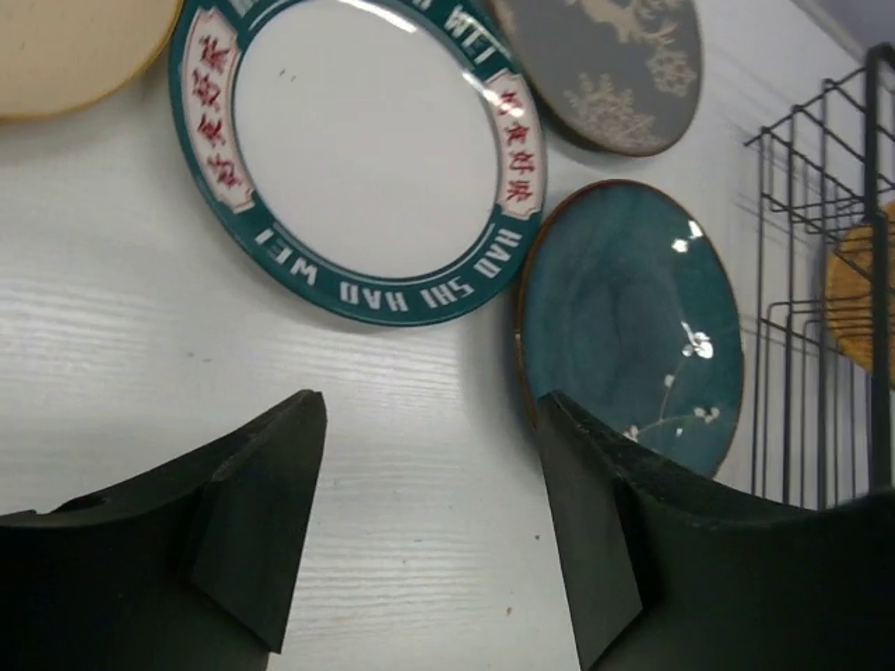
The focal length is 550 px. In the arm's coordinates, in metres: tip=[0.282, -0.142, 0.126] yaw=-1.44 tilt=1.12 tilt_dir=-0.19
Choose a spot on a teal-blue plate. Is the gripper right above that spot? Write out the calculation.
Teal-blue plate: pixel (629, 318)
Going straight down, the gripper lands at: (296, 411)
Offset right in the picture ~ 0.220 m
Offset up in the picture ~ 0.063 m
Picture right, in the arm's axes = (cos(yaw), sin(yaw)) = (cos(-1.44), sin(-1.44)) = (0.130, -0.991)
Picture up, in the arm's axes = (-sin(yaw), cos(yaw)) = (0.991, 0.130)
Move = offset right * picture right + offset up * picture up = 0.220 * (0.130, -0.991) + 0.063 * (0.991, 0.130) = (0.091, -0.210) m
New position = tip + move = (0.282, -0.142) + (0.091, -0.210) = (0.373, -0.352) m
Length of the move = sqrt(0.091**2 + (-0.210)**2) = 0.229 m
Lined up (within 0.02 m)? 0.229 >= 0.02, so no
